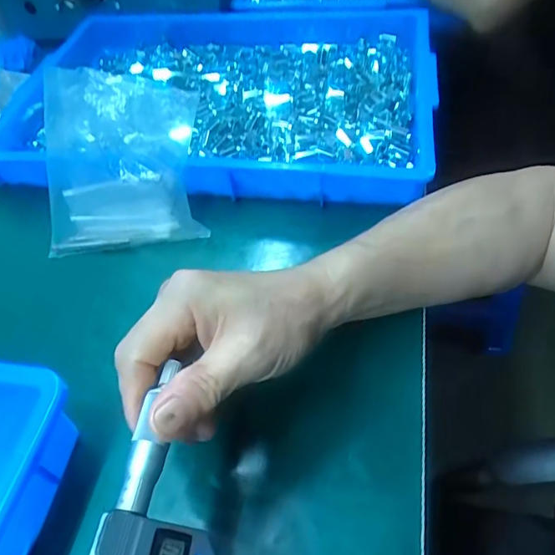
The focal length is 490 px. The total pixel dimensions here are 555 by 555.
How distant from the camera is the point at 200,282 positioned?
252mm

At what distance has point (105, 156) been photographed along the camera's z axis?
385mm

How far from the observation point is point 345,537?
0.912ft

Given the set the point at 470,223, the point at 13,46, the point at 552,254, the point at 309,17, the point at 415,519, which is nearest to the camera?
the point at 415,519

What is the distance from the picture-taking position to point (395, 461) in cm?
29.5

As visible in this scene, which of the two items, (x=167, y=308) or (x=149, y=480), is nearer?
(x=149, y=480)

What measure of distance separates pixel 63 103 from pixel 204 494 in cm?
31.3

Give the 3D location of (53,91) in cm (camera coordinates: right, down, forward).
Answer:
(-17.9, -14.9, 39.2)

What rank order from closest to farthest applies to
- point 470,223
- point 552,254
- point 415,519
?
point 415,519 < point 470,223 < point 552,254

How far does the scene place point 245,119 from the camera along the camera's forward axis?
0.499 meters

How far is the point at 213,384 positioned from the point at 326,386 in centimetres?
10.6

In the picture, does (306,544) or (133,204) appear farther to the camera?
(133,204)

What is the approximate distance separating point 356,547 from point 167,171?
11.86 inches

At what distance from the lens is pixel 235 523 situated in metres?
0.288

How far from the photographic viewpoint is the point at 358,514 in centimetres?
28.4

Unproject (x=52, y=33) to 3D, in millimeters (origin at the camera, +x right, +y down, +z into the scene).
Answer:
(-301, -325, 655)

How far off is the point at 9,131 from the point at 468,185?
44.8 centimetres

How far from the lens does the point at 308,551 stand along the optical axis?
27.6 centimetres

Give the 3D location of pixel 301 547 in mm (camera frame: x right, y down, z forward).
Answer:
(13, 153, 278)

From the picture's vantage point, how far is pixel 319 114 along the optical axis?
0.500 metres

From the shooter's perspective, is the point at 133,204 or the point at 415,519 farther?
the point at 133,204

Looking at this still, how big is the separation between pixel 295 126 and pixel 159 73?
7.31 inches

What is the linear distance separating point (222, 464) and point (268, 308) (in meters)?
0.115
